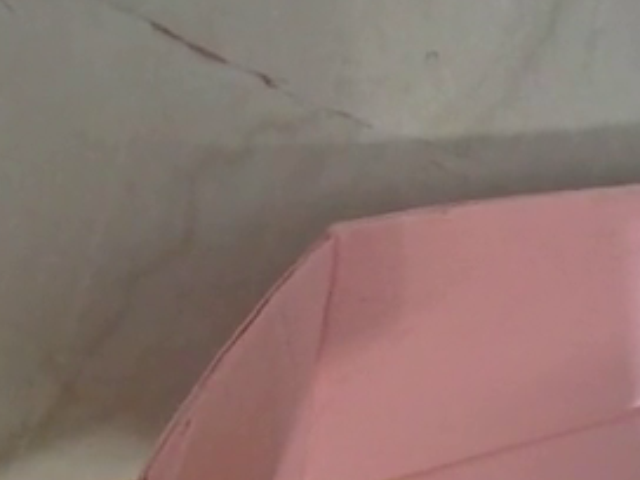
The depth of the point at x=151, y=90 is 4.1 in.
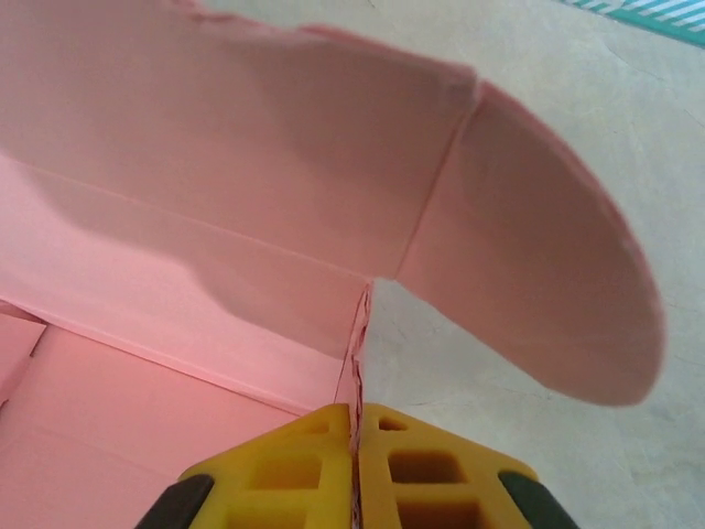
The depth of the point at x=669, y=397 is 8.5 in.
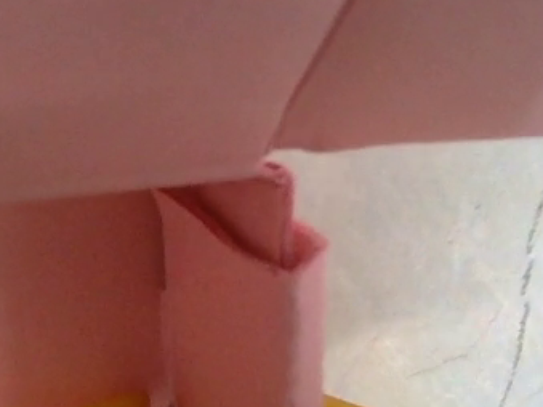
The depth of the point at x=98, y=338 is 3.6 in.
